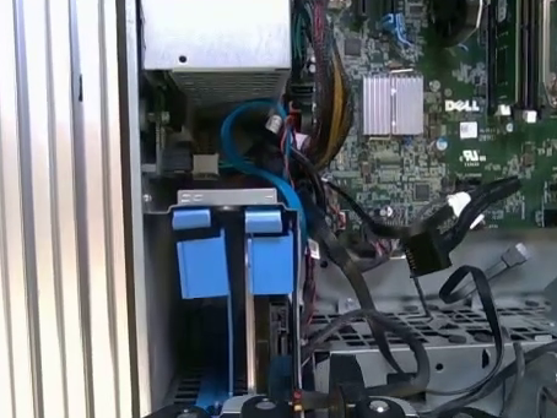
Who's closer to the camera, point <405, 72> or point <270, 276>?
point <270, 276>
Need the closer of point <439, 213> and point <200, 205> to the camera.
point <200, 205>
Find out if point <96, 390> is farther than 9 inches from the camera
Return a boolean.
true
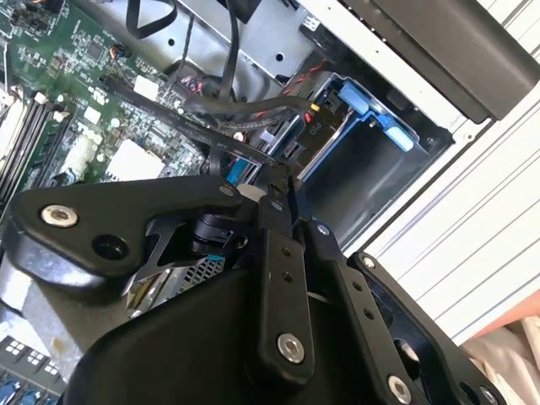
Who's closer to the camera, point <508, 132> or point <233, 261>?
point <233, 261>
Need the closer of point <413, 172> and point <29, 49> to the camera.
point <413, 172>
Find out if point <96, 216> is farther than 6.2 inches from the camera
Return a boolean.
false
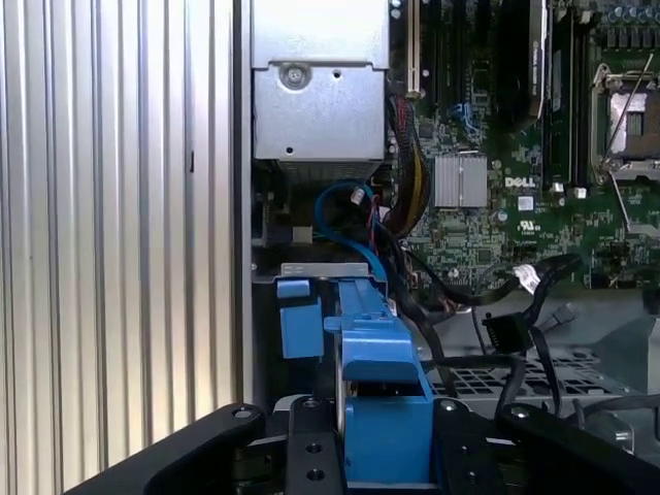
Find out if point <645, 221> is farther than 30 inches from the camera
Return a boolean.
false
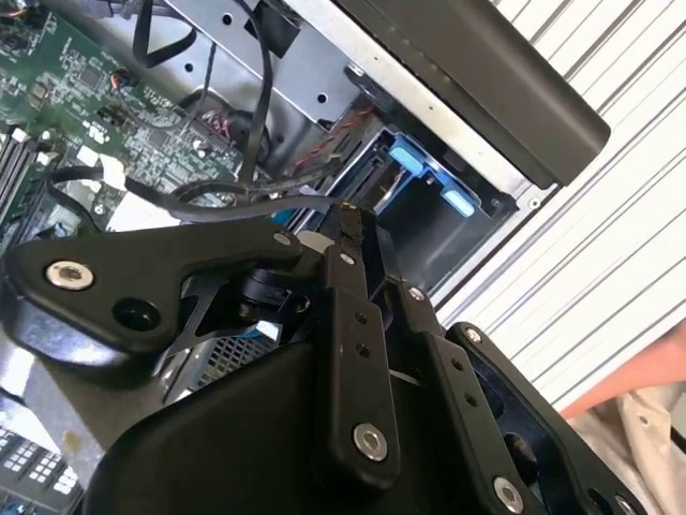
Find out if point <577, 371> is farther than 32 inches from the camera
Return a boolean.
false
